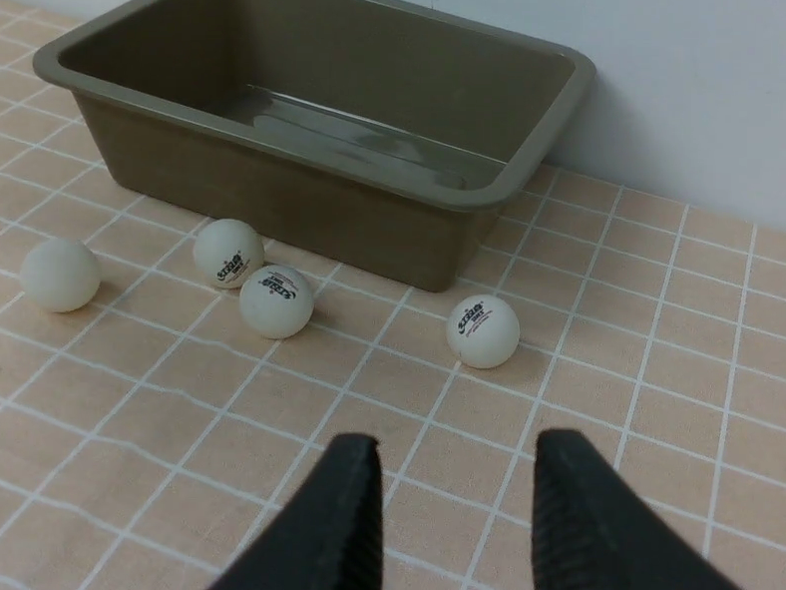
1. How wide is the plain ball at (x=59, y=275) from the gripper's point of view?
Roughly 0.039 metres.
